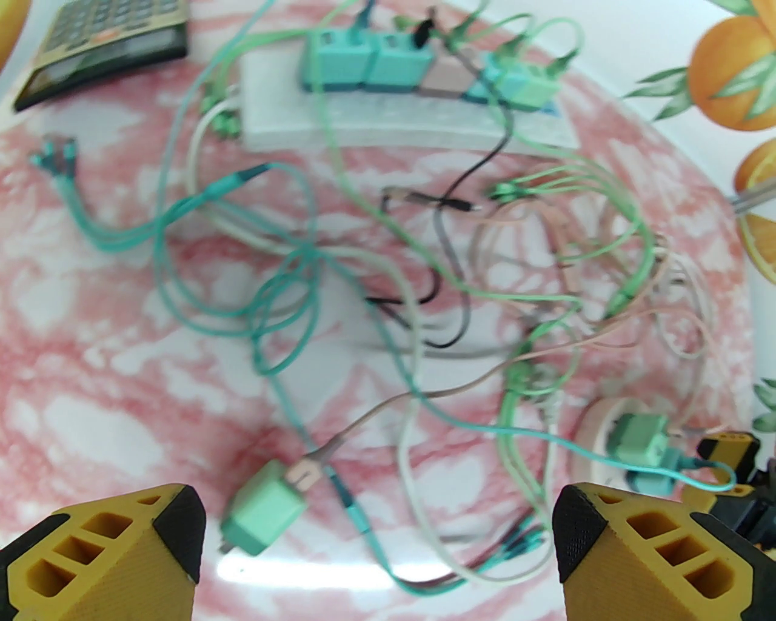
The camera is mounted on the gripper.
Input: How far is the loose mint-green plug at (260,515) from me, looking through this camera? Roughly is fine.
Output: Approximately 18 centimeters.
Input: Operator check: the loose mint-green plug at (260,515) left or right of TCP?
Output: Left, judging by the image.
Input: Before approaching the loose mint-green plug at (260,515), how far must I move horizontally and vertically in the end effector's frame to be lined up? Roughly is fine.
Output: You'd move 5 centimeters left and 9 centimeters down.
